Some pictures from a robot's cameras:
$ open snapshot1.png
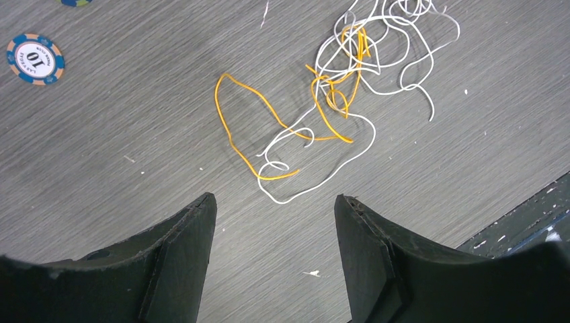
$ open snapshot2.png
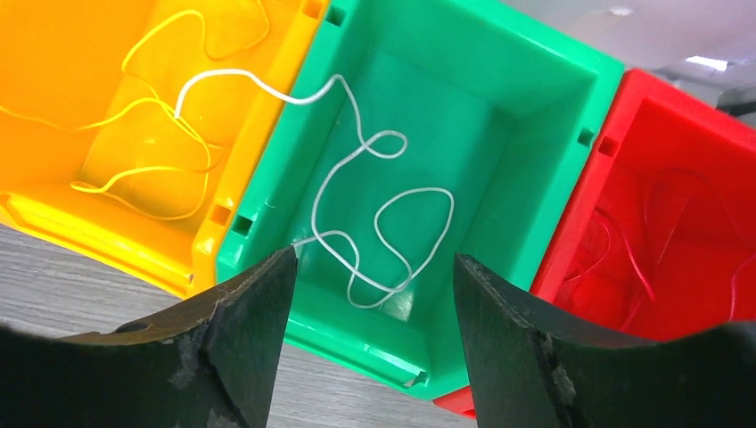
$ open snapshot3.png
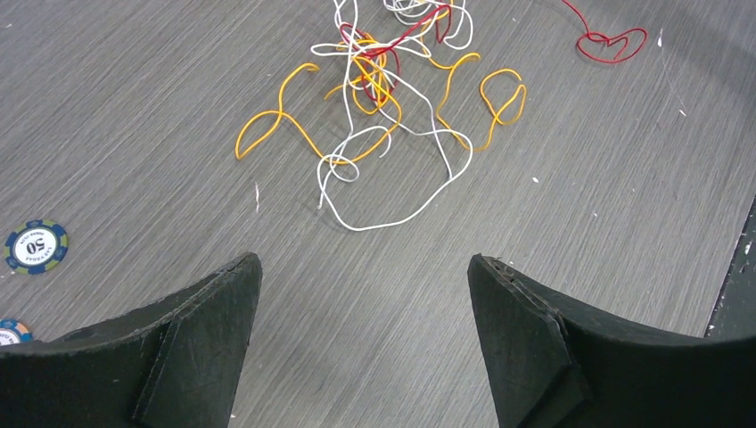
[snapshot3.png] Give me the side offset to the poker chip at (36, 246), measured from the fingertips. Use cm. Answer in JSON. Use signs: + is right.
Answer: {"right_cm": -24.5}
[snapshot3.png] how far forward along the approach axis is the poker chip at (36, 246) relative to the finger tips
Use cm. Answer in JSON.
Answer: {"value_cm": 8.0}
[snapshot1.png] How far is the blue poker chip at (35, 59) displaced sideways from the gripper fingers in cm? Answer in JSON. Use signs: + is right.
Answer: {"right_cm": -20.4}
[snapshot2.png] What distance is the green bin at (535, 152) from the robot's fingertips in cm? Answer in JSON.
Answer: {"value_cm": 9.8}
